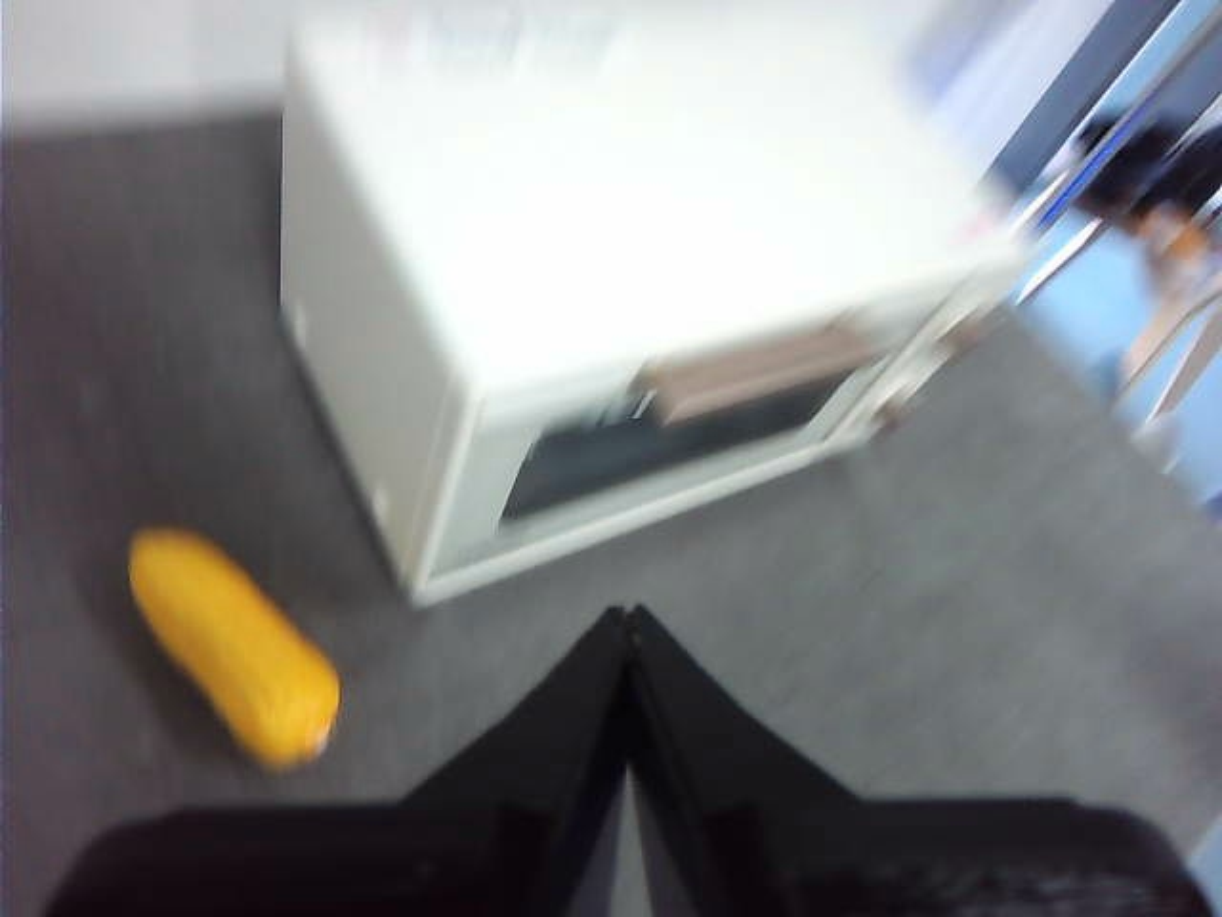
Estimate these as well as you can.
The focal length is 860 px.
### will need to grip the beige bar handle, how wide is it
Close to 2.5 cm.

### Estimate depth: the beige bar handle.
It's roughly 39.3 cm from the lens.

### how far away is the yellow corn cob from the camera in this shot
About 40.2 cm from the camera.

